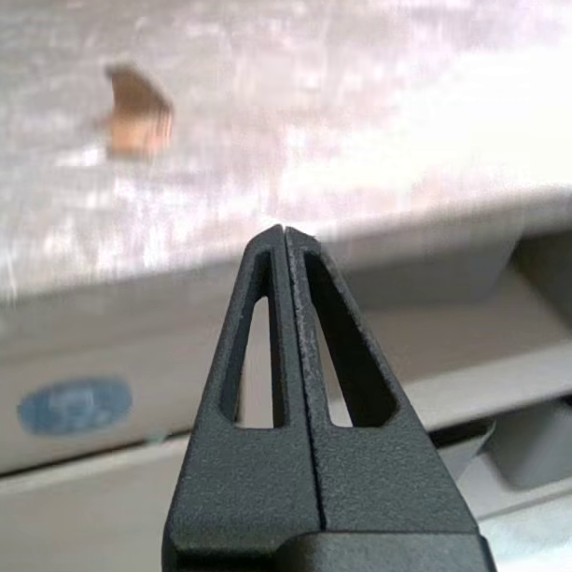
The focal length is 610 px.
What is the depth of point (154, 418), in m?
0.611
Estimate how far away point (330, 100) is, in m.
0.548
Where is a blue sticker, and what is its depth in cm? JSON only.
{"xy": [79, 406], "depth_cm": 55.1}
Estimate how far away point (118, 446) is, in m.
0.634
